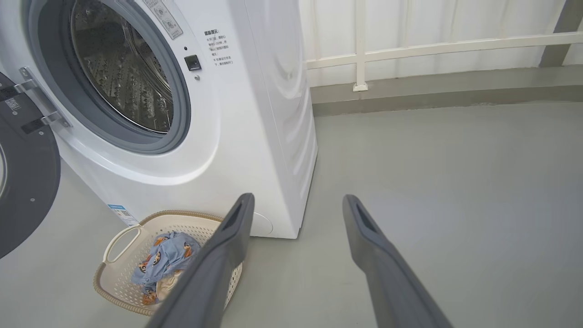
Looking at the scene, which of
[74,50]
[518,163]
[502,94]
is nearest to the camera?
[74,50]

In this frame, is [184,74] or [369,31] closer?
[184,74]

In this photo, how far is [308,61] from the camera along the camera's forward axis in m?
1.084

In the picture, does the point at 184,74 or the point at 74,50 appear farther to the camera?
the point at 74,50

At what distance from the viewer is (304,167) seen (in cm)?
65.3

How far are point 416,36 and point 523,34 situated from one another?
0.405 meters

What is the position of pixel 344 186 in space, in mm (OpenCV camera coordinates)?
(167, 74, 716)

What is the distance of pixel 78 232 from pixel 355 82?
1310 mm

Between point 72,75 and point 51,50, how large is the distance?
0.205 feet

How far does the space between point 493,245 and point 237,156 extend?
57.6 cm

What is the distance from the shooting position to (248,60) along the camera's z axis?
1.091 ft

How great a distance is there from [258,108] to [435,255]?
48.5cm

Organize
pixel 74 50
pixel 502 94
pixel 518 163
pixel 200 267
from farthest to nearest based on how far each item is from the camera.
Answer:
pixel 502 94 > pixel 518 163 > pixel 74 50 > pixel 200 267

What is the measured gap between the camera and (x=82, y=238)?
29.71 inches

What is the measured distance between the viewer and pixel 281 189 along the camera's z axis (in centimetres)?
46.6

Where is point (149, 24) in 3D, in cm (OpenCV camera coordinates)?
(-21.2, -20.6, 33.1)

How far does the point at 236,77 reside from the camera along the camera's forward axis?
337 millimetres

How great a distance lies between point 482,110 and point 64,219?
1738 millimetres

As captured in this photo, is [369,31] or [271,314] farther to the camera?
[369,31]

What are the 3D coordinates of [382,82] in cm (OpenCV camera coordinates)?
(46.6, -41.1, 115.8)

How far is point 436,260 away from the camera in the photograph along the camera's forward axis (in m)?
0.480

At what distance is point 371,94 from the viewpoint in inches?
41.70

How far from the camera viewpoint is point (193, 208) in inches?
22.50
